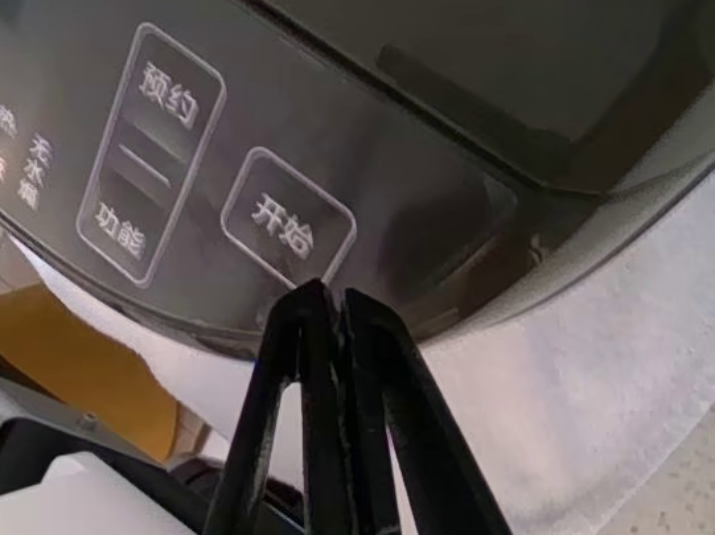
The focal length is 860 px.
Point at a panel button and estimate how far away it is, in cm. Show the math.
Position in the image: (288, 223)
Endpoints: (234, 185), (341, 262)
Size in the image = sqrt((341 - 234)**2 + (262 - 185)**2) = 132 px
True size ~ 2.3 cm
Depth = focal length * true size / size in the image = 860 * 2.3 / 132 = 15.0 cm
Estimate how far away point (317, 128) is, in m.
0.138
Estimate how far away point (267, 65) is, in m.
0.139
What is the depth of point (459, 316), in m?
0.140
